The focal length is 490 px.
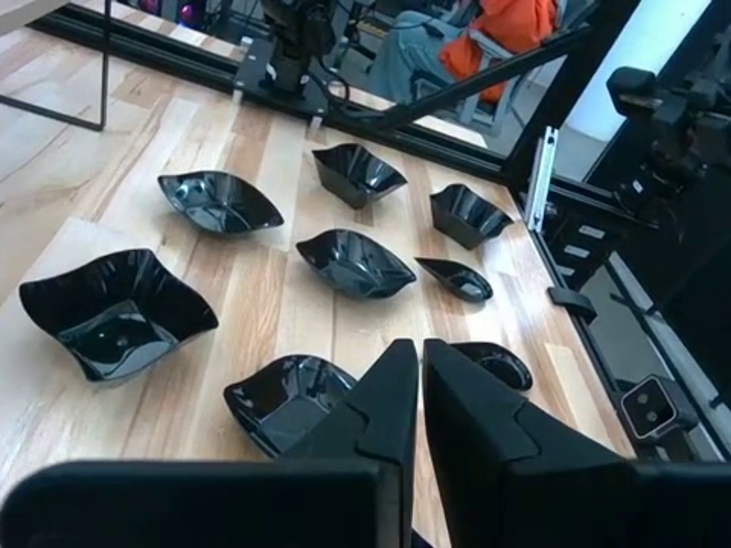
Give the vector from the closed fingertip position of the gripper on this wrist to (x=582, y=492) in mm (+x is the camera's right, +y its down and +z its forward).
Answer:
(6, -2, -69)

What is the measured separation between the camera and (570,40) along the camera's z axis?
0.62 m

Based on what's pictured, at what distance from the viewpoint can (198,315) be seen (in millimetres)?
329

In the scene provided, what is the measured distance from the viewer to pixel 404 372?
8.6 cm

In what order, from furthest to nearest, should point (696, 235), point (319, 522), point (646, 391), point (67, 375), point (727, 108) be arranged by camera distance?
point (696, 235) → point (727, 108) → point (646, 391) → point (67, 375) → point (319, 522)

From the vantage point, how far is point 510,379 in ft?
1.38

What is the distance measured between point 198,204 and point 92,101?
8.44 inches

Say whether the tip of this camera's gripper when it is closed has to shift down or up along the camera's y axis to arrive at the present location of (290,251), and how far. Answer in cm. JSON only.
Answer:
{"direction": "up", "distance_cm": 4.1}

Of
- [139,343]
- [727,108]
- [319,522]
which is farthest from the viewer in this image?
[727,108]

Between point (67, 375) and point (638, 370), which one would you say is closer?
point (67, 375)

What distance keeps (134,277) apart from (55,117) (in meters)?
0.26

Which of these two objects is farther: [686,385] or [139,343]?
[686,385]

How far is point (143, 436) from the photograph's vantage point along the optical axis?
0.29 meters

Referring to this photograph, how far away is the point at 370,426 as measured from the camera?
0.217 feet

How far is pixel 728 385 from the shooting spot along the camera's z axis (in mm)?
1963

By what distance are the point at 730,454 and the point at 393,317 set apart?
203.7cm

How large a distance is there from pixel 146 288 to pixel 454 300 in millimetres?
284

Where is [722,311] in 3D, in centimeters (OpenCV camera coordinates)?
(152.9, 15.9, 205.6)

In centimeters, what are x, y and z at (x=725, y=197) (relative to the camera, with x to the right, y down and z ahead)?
(160.5, -34.3, 214.4)

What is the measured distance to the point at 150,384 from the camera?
31.2cm

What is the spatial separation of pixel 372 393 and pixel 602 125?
3.79m

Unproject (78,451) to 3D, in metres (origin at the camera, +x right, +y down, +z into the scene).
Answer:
(-0.156, 0.096, 0.268)

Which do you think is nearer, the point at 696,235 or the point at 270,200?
the point at 270,200

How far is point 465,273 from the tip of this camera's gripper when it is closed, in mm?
411

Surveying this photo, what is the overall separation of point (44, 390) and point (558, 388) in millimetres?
398

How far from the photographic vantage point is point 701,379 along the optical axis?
205.2 cm

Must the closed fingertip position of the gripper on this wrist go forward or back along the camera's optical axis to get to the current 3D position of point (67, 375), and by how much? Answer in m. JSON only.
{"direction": "forward", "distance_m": 0.189}
